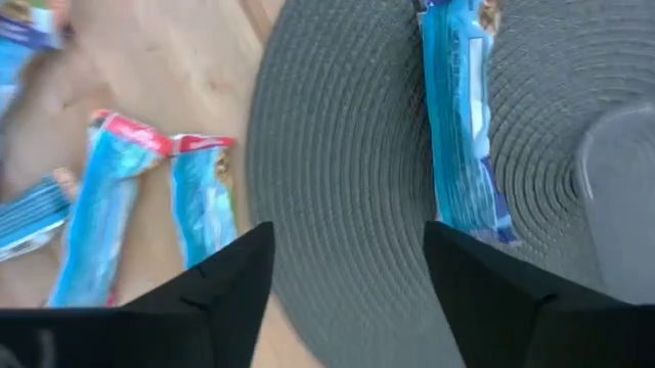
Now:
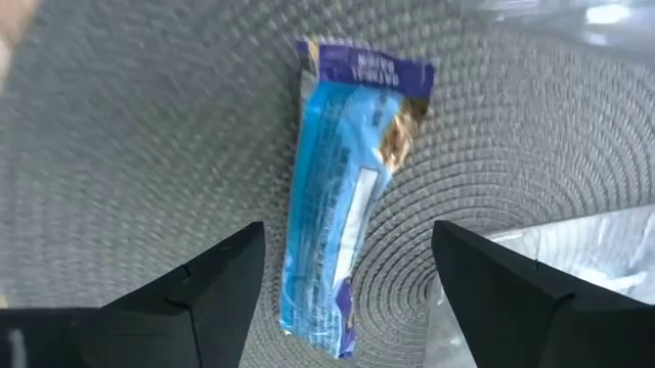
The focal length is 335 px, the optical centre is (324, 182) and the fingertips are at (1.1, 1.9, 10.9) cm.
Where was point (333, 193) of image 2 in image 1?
[454, 64]
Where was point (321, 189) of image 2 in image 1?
[446, 64]
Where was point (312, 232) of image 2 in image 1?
[447, 104]
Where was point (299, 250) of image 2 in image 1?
[440, 125]
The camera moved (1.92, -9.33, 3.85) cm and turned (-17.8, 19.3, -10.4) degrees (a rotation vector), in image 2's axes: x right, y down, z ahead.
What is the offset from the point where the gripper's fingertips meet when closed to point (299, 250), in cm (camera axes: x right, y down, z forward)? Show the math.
In image 1: (440, 125)
Lens distortion: small
Corrected for the turn = (440, 125) rotated by (17.8, -19.3, 10.4) degrees = (346, 29)
Shift in y = 29 - 250 = -221 px
Pixels from centre = 29 - 182 = -153 px
Depth = (focal length * move down - pixels from centre * move ahead) / shift = (335 * (-9.33) - (-153) * 3.85) / (-221) = (-3125.55 - (-589.05)) / (-221) = -2536.5 / (-221) = 11.5 cm
Right of the camera = (x - centre x) * depth / focal length = (299 - 324) * 11.5 / 335 = -0.9 cm
Down from the camera = (y - centre y) * depth / focal length = (250 - 182) * 11.5 / 335 = 2.3 cm
From the fingertips = (right, down, depth) - fingertips = (-0.9, 2.3, 11.5) - (1.1, 1.9, 10.9) = (-2.0, 0.4, 0.6) cm
Is that point where the fingertips would close? yes
